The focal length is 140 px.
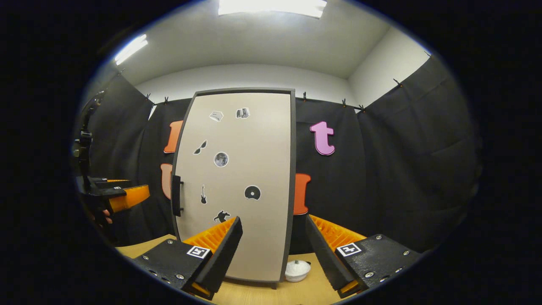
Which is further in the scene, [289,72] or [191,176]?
[289,72]

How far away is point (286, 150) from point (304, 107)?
0.90m

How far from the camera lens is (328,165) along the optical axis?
96.6cm

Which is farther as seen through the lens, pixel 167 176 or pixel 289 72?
pixel 289 72

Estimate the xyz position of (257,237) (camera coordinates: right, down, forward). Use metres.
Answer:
(-0.044, 0.278, 0.341)

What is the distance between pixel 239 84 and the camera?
5.022 feet

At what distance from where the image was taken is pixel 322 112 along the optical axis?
3.678 ft

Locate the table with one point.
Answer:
(139,248)

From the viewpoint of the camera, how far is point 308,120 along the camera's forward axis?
42.50 inches

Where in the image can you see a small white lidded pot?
[296, 270]

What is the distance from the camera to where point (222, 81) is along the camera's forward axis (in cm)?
153.2

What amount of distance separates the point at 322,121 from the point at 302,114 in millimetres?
182

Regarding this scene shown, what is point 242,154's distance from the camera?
0.40m

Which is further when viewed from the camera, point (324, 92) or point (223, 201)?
point (324, 92)

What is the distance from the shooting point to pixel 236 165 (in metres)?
0.40

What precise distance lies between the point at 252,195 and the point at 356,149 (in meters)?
0.87

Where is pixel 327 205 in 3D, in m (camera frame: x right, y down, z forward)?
(0.410, 0.413, 0.873)

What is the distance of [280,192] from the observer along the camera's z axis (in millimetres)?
373

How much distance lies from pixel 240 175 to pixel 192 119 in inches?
12.09
